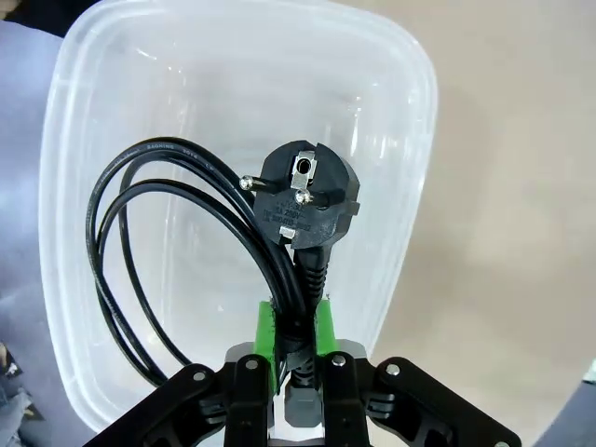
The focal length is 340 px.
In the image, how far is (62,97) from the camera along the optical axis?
0.516 feet

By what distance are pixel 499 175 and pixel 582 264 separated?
0.483 ft

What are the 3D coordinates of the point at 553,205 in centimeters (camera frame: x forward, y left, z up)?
(24.7, -23.5, 2.2)

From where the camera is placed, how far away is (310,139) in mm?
249

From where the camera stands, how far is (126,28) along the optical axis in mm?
157

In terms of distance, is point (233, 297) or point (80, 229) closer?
point (80, 229)

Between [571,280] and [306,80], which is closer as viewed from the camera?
[306,80]

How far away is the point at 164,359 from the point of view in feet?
1.029

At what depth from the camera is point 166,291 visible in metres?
0.294

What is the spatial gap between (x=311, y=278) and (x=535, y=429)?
454mm

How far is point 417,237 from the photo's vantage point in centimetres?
26.8

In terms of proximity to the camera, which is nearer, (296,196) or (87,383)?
(296,196)

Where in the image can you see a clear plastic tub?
[400, 186]

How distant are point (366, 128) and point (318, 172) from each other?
0.155 metres

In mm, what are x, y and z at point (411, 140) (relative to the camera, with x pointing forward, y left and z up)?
(142, -51, 40)

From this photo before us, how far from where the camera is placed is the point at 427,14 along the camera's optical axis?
218 mm

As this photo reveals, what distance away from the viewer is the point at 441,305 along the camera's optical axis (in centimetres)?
28.3

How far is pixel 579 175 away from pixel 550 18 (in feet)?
0.495
